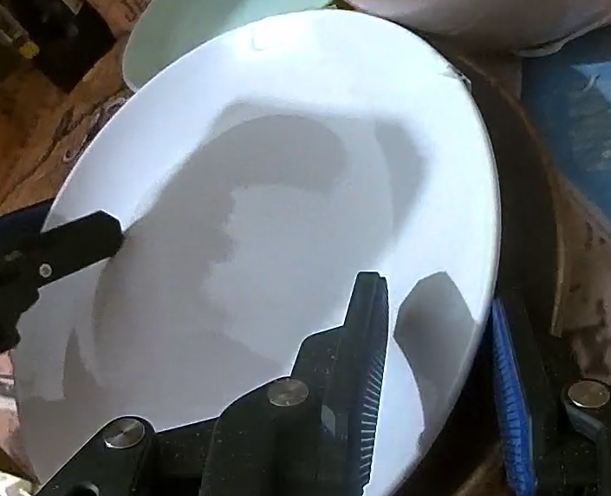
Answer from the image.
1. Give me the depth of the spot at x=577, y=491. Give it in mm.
Roughly 62 mm from the viewpoint.
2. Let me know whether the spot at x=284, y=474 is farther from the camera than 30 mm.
yes
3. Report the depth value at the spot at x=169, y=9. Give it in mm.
It's 357 mm away.
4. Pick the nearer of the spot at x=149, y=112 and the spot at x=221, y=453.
Going with the spot at x=221, y=453.
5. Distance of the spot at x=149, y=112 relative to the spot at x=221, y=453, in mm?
Approximately 157 mm.
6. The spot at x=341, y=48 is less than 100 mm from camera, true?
no
